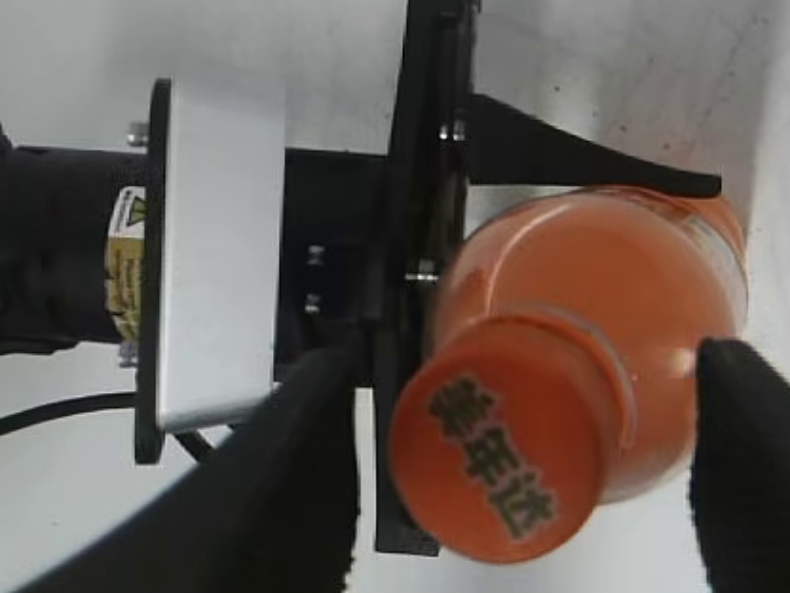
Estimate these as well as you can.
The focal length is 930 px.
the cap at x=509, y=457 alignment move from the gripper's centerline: left by 0.1 inches, down by 0.0 inches
